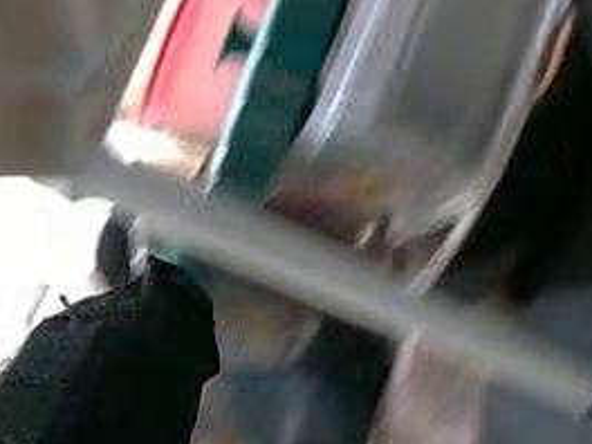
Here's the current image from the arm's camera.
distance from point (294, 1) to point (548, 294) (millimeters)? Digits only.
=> 382
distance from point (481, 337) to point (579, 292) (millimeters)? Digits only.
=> 130
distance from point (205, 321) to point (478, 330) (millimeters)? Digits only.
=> 670
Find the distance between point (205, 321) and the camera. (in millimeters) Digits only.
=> 103
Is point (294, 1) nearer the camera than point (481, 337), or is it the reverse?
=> point (481, 337)
